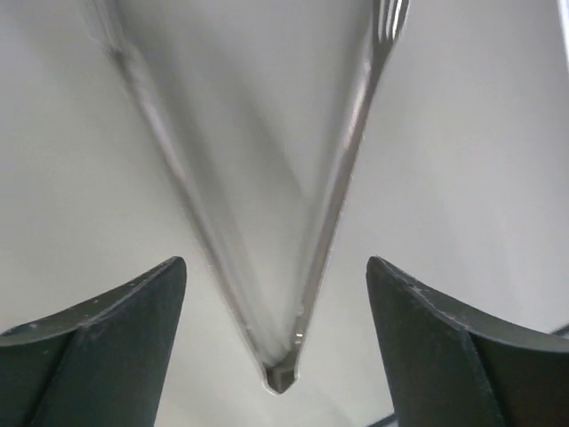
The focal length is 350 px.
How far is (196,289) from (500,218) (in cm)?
20.9

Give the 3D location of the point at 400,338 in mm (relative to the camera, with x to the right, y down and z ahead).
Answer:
(37, 38, 109)

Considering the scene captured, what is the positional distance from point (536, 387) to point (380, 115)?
16.7 centimetres

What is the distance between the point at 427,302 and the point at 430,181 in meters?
0.140

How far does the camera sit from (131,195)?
0.195 m

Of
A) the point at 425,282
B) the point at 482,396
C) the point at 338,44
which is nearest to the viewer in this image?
the point at 482,396

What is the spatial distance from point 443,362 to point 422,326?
1.3cm

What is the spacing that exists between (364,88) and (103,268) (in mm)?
184

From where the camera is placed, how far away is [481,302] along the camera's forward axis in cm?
26.0

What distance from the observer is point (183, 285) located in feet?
0.480

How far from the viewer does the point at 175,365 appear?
0.243 m

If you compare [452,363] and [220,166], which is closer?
[452,363]

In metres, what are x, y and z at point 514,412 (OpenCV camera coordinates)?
(0.040, 0.034, 0.060)

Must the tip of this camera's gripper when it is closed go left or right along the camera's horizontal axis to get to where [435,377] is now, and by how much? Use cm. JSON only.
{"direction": "right", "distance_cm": 4.1}

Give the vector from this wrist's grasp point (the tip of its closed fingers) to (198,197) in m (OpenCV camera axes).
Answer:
(-0.046, -0.031, 0.052)

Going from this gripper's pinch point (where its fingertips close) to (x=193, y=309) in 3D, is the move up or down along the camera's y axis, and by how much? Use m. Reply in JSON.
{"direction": "down", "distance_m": 0.041}

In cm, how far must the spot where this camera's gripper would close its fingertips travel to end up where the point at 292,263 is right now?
7.6

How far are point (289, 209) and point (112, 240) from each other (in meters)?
0.106

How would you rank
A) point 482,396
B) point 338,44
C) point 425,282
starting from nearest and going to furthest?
point 482,396
point 338,44
point 425,282

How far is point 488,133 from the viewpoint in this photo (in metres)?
0.211

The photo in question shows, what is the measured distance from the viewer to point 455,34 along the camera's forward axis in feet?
0.613

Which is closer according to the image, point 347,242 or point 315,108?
point 315,108

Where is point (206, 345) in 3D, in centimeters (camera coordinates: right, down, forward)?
(-5.4, 8.9, 24.1)

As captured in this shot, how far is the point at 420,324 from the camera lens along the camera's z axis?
0.094 m

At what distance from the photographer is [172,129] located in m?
0.185

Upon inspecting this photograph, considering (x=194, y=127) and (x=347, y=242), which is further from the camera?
(x=347, y=242)

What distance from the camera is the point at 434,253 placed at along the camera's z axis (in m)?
0.238
